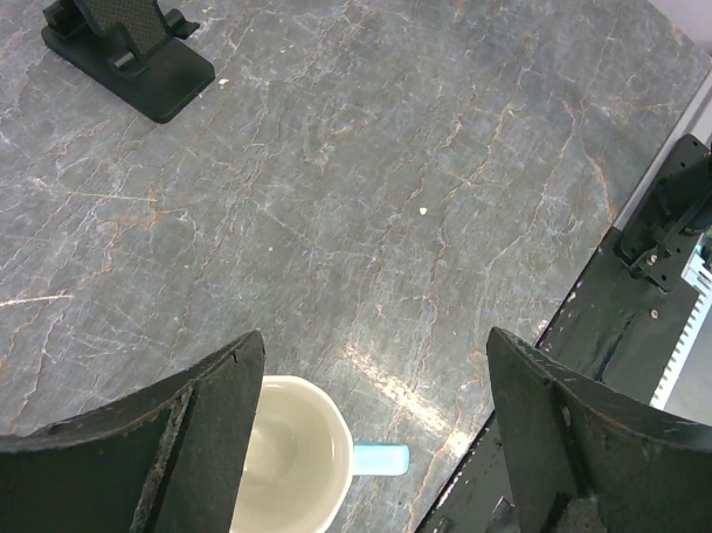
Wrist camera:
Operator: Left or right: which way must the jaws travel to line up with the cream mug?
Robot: left
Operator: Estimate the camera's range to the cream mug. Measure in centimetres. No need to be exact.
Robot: 26 centimeters
